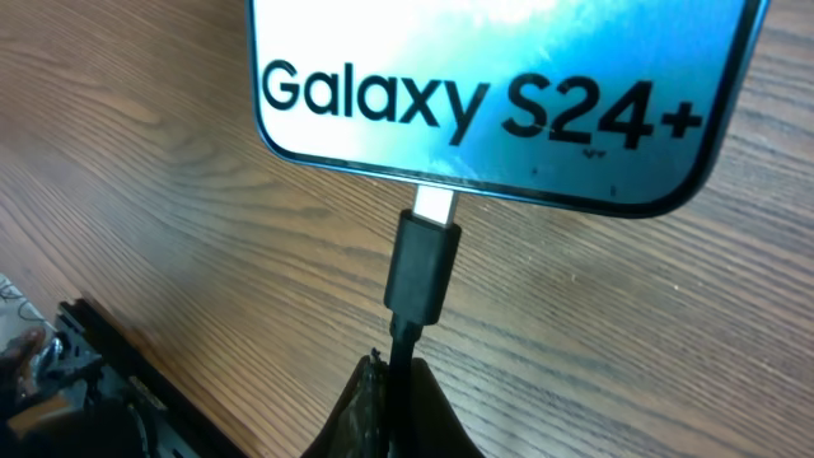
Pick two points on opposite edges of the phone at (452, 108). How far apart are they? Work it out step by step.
Real size ≈ 7.4 cm
Endpoints: (256, 108), (731, 108)
Apparent size = 731 − 256 = 475 px
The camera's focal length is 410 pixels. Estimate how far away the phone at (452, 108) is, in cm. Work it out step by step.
Distance from the camera = focal length × real size ÷ apparent size = 410 × 7.4 ÷ 475 = 6.4 cm
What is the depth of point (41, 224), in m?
0.434
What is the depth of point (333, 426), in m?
0.063
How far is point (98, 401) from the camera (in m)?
0.344
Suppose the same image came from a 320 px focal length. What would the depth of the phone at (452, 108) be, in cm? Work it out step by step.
Distance from the camera = focal length × real size ÷ apparent size = 320 × 7.4 ÷ 475 = 5.0 cm
